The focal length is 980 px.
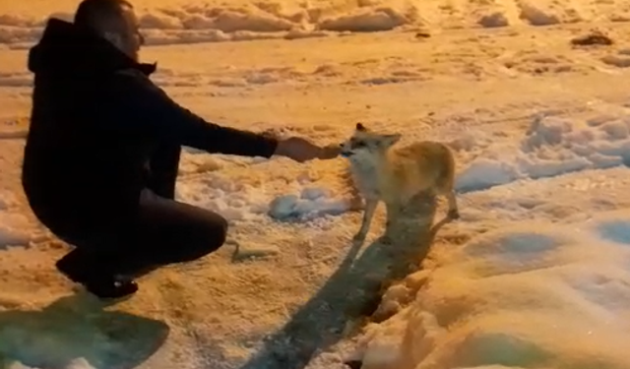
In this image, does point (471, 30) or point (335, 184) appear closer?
point (335, 184)

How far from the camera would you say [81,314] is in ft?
11.2

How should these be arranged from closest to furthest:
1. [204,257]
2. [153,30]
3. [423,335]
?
1. [423,335]
2. [204,257]
3. [153,30]

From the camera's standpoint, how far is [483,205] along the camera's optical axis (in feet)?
13.6

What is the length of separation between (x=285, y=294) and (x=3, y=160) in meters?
1.75

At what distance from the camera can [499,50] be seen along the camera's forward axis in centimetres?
602

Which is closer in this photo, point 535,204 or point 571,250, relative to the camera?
point 571,250

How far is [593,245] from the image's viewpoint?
325cm

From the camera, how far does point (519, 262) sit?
3.22m

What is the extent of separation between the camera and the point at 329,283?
3639 millimetres

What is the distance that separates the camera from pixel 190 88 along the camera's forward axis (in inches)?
213

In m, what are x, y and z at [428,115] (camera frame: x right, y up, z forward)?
(0.59, 0.35, 5.04)

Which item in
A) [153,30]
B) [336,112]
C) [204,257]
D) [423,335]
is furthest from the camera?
[153,30]

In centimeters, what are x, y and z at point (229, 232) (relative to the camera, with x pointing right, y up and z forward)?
(-34, -19, 395)

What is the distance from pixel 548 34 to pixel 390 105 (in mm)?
1668

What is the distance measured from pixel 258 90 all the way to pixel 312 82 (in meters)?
0.32

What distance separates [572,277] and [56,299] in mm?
1795

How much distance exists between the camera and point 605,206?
405cm

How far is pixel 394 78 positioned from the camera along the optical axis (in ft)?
18.3

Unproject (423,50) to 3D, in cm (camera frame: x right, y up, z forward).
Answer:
(67, 82, 602)

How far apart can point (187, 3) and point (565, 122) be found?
2929 millimetres

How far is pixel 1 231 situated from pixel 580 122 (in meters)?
2.74
